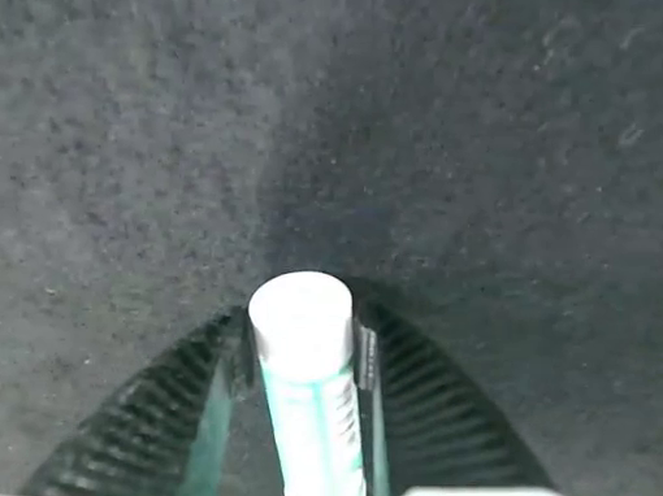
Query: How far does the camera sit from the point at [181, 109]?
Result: The camera is 10.2 cm from the point at [181, 109].
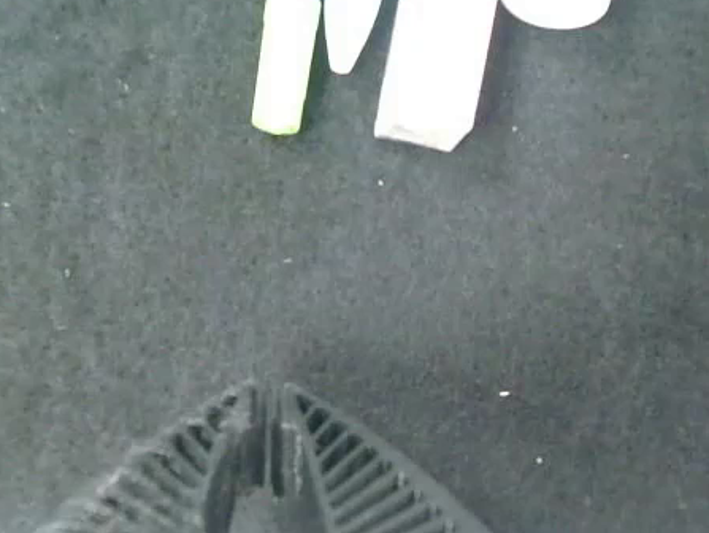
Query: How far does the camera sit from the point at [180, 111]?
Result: The camera is 14.8 cm from the point at [180, 111].
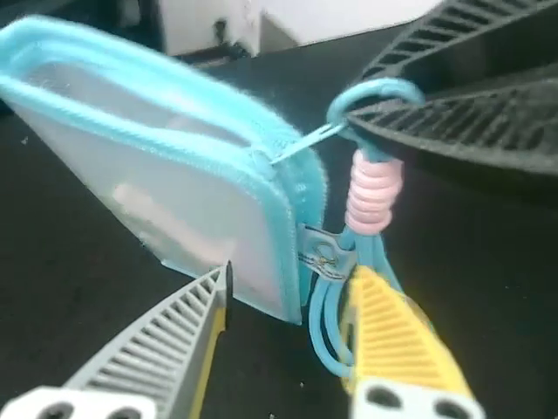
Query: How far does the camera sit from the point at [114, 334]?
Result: The camera is 29.8 cm from the point at [114, 334].
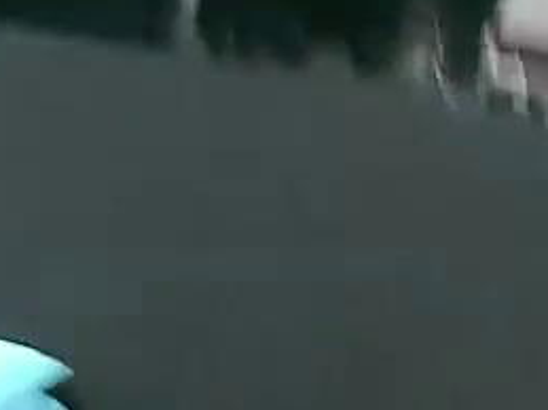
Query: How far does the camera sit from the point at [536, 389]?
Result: The camera is 34.6 cm from the point at [536, 389].
